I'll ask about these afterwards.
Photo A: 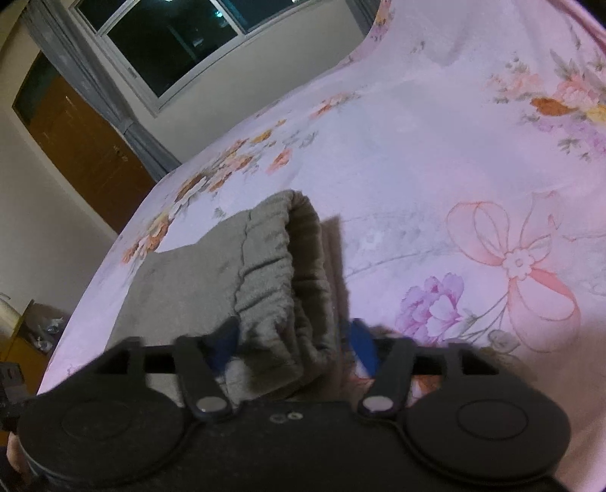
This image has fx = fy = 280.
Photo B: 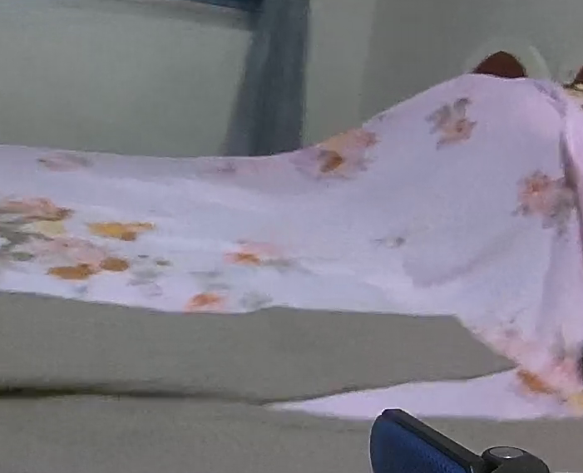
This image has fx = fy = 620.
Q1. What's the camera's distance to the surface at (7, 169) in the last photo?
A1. 114.6 cm.

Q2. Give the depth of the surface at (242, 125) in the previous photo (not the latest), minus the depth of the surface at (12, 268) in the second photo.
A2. 36.1 cm.

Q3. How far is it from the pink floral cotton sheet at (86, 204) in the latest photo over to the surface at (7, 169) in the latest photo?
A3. 28.2 cm.

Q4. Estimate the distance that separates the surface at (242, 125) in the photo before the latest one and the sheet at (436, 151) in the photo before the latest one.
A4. 99.3 cm.

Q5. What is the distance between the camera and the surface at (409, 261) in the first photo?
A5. 18.3 cm.

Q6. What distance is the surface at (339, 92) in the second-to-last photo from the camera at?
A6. 55.4 cm.

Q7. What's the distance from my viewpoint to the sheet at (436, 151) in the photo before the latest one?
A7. 24.2 cm.

